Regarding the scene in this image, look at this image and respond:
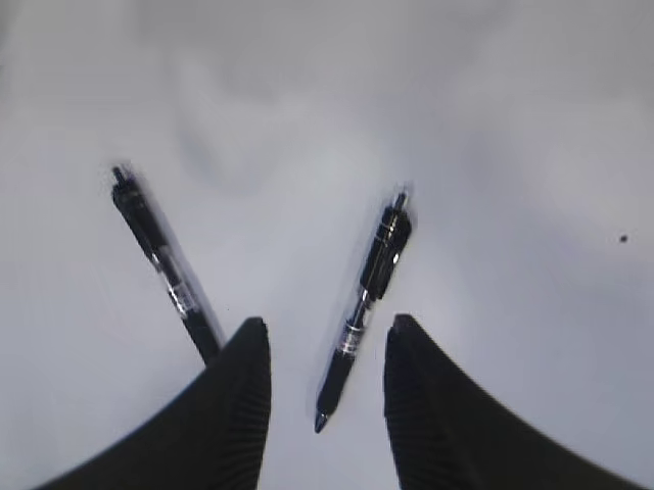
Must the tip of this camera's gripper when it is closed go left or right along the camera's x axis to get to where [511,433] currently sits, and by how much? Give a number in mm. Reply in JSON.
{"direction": "right", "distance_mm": 27}

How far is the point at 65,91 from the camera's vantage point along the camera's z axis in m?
0.28

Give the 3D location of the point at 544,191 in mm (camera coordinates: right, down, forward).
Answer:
(99, -16, 231)

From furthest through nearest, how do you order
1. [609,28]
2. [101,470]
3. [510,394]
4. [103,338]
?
[103,338], [510,394], [609,28], [101,470]

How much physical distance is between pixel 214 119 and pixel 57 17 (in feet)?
0.34

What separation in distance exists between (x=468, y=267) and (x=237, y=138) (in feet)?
0.44

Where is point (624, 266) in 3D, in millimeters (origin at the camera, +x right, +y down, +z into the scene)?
(135, 19, 230)

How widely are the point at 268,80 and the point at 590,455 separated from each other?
0.821 feet

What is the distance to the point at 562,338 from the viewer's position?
245mm

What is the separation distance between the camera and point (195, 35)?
25.6 centimetres

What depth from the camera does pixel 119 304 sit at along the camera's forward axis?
1.012 feet

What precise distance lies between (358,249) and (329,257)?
0.02 meters

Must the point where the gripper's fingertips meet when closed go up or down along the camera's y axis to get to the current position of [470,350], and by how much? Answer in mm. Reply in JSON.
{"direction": "down", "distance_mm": 39}

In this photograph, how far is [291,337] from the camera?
28.3 centimetres

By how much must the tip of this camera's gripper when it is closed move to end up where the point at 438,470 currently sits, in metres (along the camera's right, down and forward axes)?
(0.017, 0.010, -0.048)

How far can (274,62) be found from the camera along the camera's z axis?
24.9 cm

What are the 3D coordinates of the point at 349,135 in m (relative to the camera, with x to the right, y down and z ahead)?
(0.011, -0.045, 0.248)

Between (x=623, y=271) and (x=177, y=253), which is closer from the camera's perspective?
(x=623, y=271)

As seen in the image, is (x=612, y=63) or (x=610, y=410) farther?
(x=610, y=410)

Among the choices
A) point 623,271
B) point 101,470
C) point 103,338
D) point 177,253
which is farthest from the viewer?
point 103,338

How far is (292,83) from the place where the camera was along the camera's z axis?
9.79 inches

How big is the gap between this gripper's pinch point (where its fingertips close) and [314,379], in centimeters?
17.6

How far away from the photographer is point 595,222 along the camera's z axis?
22.8cm

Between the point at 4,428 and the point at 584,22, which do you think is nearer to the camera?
the point at 584,22

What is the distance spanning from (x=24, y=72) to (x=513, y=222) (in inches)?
10.94

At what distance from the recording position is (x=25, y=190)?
1.003 feet

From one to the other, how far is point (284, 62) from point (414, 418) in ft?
0.65
